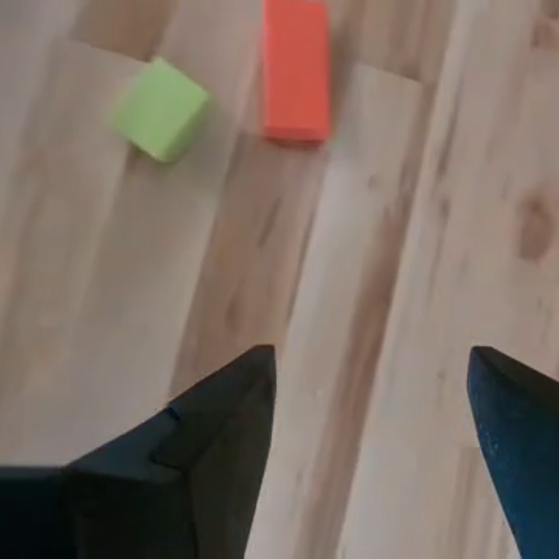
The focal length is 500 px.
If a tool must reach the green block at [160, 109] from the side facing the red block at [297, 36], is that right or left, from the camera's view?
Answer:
Right
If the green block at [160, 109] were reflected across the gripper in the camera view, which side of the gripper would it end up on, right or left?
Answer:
Right
